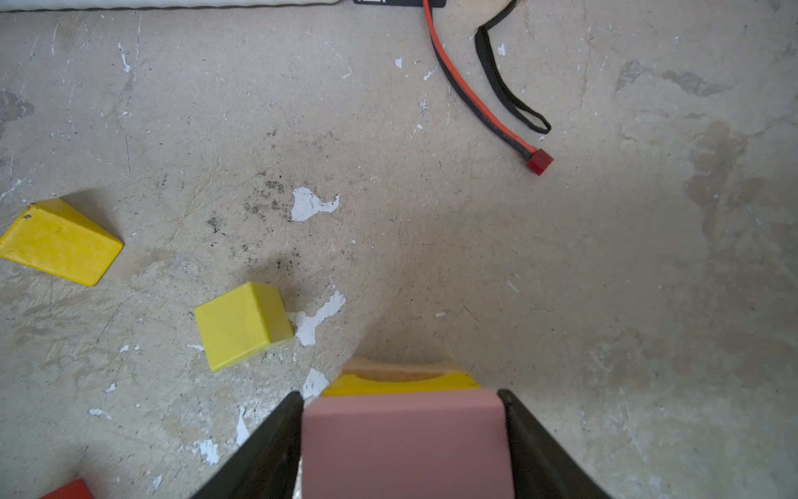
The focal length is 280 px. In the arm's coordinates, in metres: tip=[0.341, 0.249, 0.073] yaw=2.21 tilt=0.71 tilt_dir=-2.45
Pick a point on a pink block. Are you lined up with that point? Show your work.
Pink block: pixel (405, 445)
Spot straight below the gripper: (394, 407)
Offset right in the image ≈ 0.004 m
Offset up in the image ≈ -0.006 m
Image right, in the arm's axes = (cos(yaw), sin(yaw)) = (cos(2.21), sin(2.21)) = (-0.597, 0.803)
Image up, in the arm's axes = (-sin(yaw), cos(yaw)) = (-0.803, -0.597)
Move = offset right · image right + offset up · image up = 0.004 · (-0.597, 0.803) + (-0.006) · (-0.803, -0.597) = (0.002, 0.007) m
Target = tip + move = (0.341, 0.249) + (0.002, 0.007) = (0.343, 0.256) m
Distance to move = √(0.002² + 0.007²) = 0.007 m
Lined up (within 0.02 m)? 0.007 < 0.02, so yes
